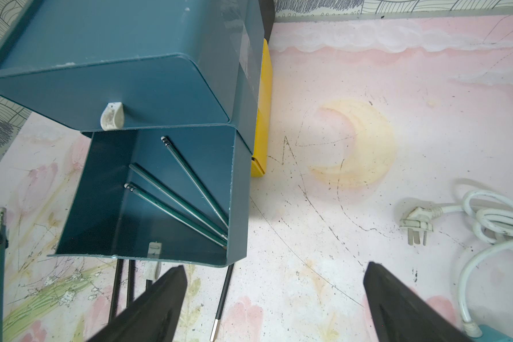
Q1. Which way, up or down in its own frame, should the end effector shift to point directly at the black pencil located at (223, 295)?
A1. It's down in the gripper's frame.

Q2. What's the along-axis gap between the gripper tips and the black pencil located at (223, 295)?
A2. 10 cm from the fingertips.

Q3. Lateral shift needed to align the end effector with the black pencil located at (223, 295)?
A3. 7 cm to the left, roughly.

